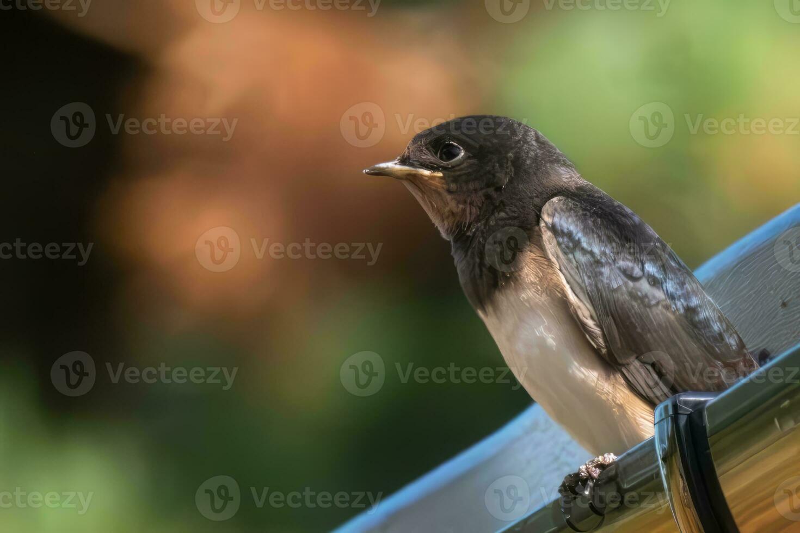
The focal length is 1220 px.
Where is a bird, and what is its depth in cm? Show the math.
Pixel: (568, 281)
Opposite edges: (430, 128), (670, 393)
Size in pixels = sqrt((670 - 430)^2 + (393 - 128)^2) = 358 px
True size ≈ 9.0 cm
Distance = focal length * true size / size in pixels = 1220 * 9.0 / 358 = 30.7 cm
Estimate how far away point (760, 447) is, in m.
0.183
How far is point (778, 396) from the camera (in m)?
0.181
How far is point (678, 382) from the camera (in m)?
0.299
